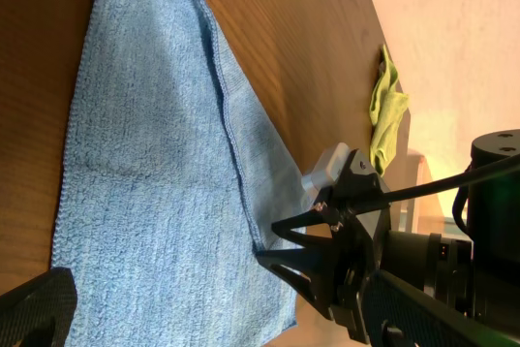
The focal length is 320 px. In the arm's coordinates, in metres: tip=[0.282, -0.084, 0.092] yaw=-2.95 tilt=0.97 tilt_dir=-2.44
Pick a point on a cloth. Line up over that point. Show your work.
Cloth: at (180, 186)
Going straight down, the gripper lands at: (53, 232)
Error right in the image ≈ 0.087 m
Error up in the image ≈ 0.018 m
Image right, in the arm's axes = (cos(yaw), sin(yaw)) = (cos(-2.95), sin(-2.95)) = (-0.982, -0.190)
Image up, in the arm's axes = (-sin(yaw), cos(yaw)) = (0.190, -0.982)
Move = error right · image right + error up · image up = 0.087 · (-0.982, -0.190) + 0.018 · (0.190, -0.982) = (-0.082, -0.034) m
Goal = tip + move = (0.282, -0.084) + (-0.082, -0.034) = (0.200, -0.118) m
Length of the move = √((-0.082)² + (-0.034)²) = 0.089 m
Lined up to begin with (within 0.02 m)? 0.089 ≥ 0.02, so no
